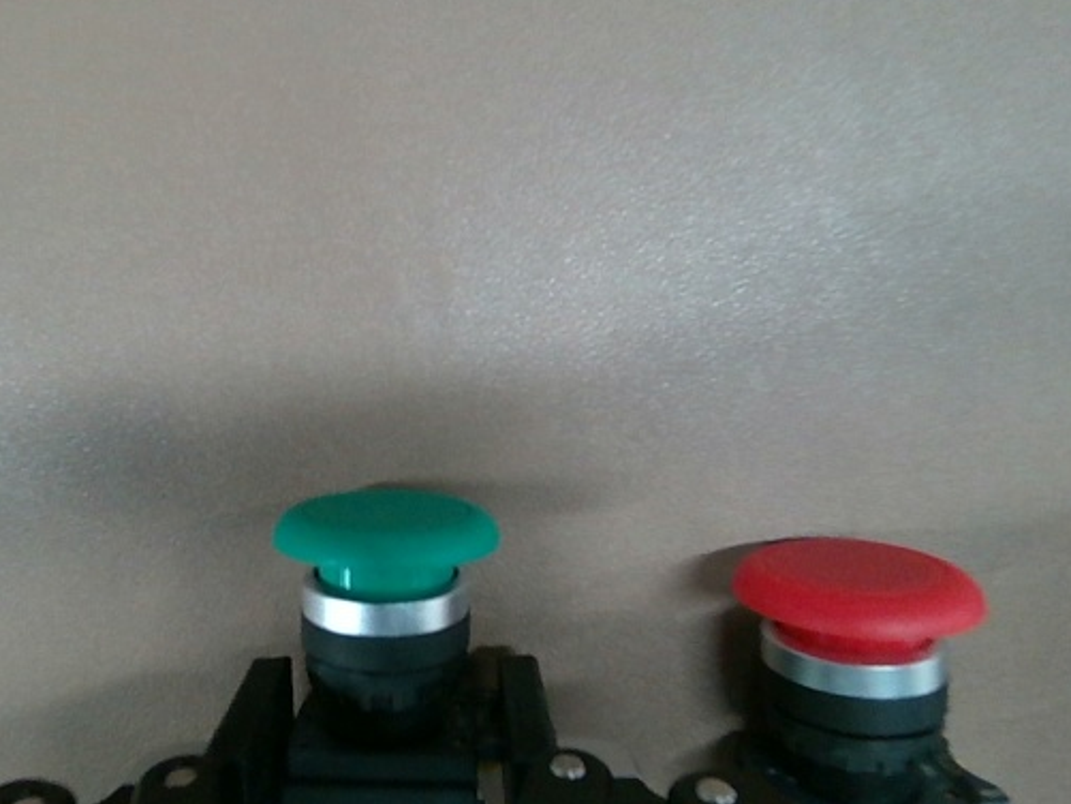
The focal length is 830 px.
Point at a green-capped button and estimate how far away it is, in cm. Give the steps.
Position in the image: (379, 544)
Opposite edges: (276, 545), (497, 545)
Span in pixels = 497 - 276 = 221 px
Real span ~ 3.7 cm
Distance = focal length * real span / span in pixels = 830 * 3.7 / 221 = 13.9 cm
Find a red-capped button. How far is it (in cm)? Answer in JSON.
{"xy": [849, 599], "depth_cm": 13.3}
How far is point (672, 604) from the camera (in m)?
0.160
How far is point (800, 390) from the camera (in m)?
0.156
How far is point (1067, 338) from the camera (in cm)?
15.4
